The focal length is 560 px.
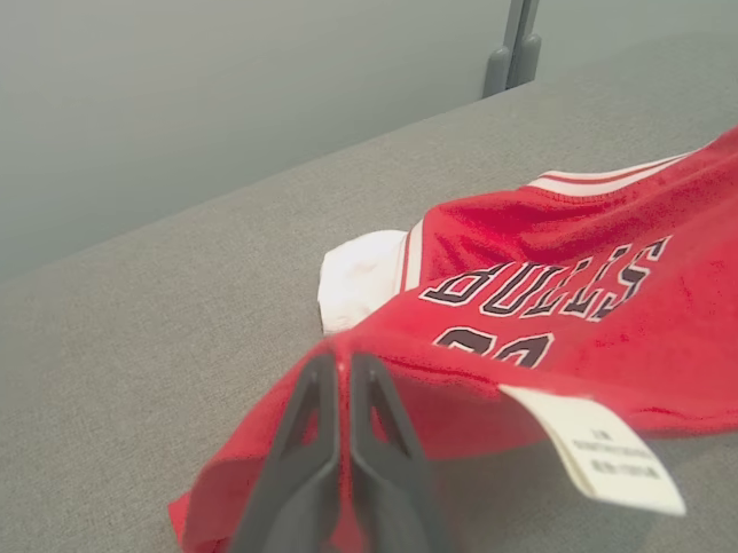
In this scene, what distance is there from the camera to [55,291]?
454 millimetres

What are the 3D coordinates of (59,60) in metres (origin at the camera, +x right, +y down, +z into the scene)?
(-0.322, -0.225, 0.577)

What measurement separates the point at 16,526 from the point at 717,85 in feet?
2.462

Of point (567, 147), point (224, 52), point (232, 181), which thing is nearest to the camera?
point (567, 147)

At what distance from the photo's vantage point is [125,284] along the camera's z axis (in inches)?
17.75

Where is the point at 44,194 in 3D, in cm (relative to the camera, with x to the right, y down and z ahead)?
(-39.8, -10.0, 67.8)

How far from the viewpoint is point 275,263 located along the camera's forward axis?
1.489ft

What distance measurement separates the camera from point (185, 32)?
63.5cm

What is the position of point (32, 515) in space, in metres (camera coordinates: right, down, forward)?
(-0.203, 0.145, 0.327)

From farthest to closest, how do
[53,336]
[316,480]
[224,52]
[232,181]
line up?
1. [232,181]
2. [224,52]
3. [53,336]
4. [316,480]

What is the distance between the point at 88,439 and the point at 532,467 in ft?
0.915

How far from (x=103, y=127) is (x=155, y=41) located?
12.0 cm

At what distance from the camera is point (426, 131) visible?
1.920 feet

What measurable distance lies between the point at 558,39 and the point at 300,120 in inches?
19.18

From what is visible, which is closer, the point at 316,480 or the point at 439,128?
the point at 316,480

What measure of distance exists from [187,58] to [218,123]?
10.0 cm

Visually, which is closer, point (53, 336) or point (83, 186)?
point (53, 336)

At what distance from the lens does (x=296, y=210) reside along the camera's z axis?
1.649 feet

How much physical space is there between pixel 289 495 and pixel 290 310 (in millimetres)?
347

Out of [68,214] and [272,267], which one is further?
[68,214]

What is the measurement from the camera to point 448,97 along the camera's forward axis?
36.93 inches

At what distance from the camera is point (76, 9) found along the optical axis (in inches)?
21.73

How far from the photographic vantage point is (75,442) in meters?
0.356
